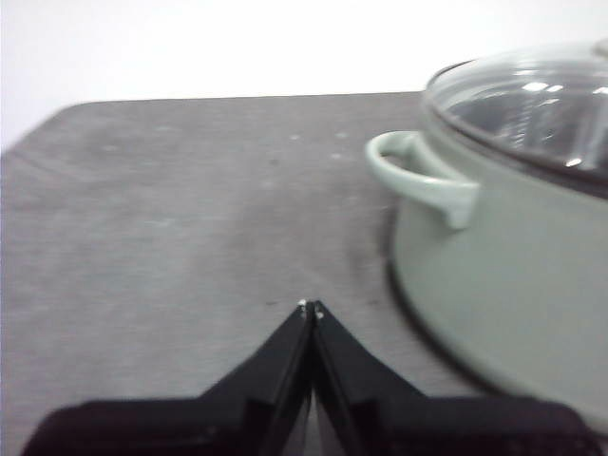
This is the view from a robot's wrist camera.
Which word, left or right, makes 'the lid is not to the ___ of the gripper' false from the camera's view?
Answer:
Right
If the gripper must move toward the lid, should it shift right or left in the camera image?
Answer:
Right
